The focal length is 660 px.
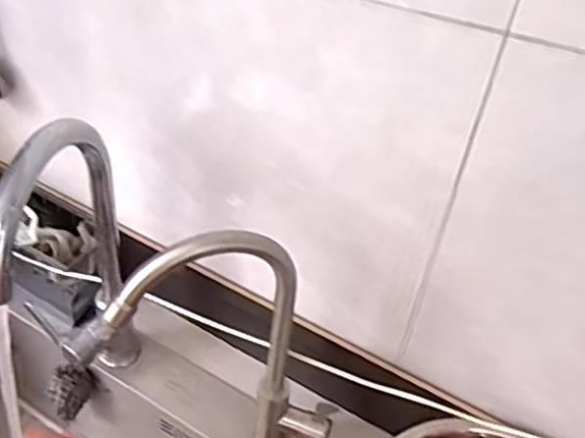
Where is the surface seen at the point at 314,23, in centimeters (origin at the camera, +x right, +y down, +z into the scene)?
(1.4, -15.3, 53.0)

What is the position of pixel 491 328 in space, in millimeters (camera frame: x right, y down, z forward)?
(165, 94, 623)

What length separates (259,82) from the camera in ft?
1.946

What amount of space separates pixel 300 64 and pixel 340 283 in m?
0.230

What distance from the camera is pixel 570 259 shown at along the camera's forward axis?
55.1cm

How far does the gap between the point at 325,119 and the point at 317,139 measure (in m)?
0.023

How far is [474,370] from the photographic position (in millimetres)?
658

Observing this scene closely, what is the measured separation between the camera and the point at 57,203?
0.807 m

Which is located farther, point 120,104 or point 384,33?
point 120,104

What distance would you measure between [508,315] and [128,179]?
1.352 feet

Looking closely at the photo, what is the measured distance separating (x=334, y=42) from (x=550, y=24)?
0.145 metres

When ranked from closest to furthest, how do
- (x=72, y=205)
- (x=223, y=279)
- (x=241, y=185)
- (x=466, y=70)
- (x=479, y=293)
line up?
1. (x=466, y=70)
2. (x=479, y=293)
3. (x=241, y=185)
4. (x=223, y=279)
5. (x=72, y=205)

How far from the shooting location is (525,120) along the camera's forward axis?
0.504 meters

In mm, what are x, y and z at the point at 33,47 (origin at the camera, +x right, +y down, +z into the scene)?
(-295, -198, 716)

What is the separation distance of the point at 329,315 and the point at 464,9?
34.0 centimetres

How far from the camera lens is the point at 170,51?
63.3 centimetres

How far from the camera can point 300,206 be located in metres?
0.647

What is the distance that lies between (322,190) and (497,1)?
0.218 metres

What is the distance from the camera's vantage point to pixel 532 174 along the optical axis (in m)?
0.523

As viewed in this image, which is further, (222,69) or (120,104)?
(120,104)

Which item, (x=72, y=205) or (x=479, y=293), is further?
(x=72, y=205)

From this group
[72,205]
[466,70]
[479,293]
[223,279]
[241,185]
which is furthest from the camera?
[72,205]

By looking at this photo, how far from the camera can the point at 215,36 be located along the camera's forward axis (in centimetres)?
59.7
